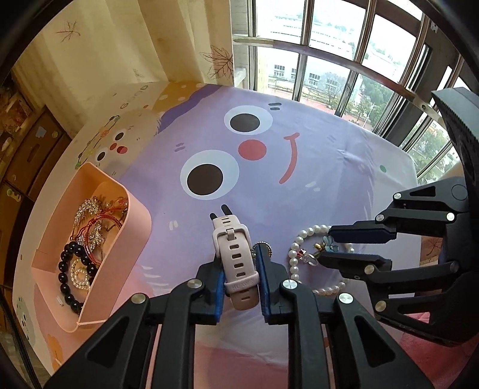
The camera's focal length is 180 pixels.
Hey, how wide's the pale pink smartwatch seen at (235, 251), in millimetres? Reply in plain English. The estimated width of the pale pink smartwatch seen at (235, 251) is 17 millimetres.
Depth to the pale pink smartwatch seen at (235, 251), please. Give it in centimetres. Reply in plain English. Looking through the camera, the pale pink smartwatch seen at (235, 251) is about 10.0 centimetres away.
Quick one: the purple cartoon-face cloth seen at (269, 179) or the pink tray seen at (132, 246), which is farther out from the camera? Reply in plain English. Between the pink tray seen at (132, 246) and the purple cartoon-face cloth seen at (269, 179), the one lying at greater depth is the purple cartoon-face cloth.
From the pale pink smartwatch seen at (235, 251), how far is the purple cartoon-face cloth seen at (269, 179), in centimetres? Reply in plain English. A string stretched from the pale pink smartwatch seen at (235, 251) to the purple cartoon-face cloth seen at (269, 179) would measure 11.7 centimetres.
